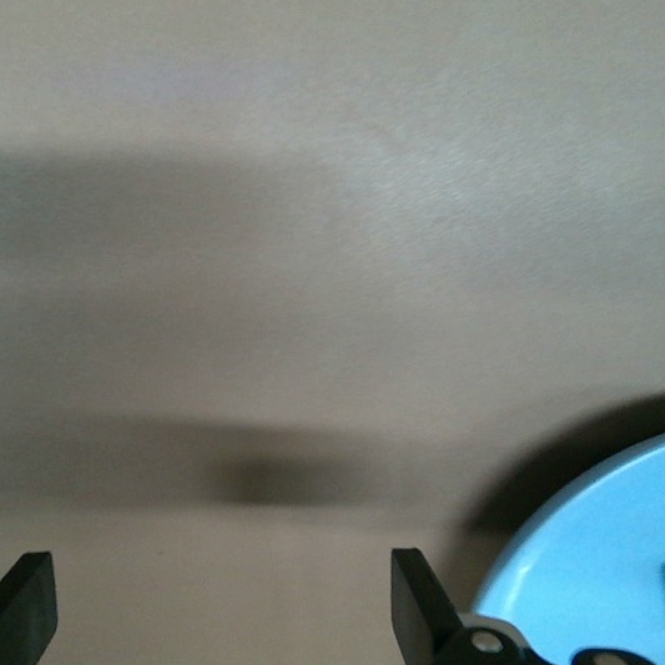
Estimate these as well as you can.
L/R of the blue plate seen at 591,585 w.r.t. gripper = right
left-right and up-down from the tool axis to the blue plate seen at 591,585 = right: 5.3 inches / down: 1.4 inches
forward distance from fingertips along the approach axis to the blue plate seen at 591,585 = 1.7 inches
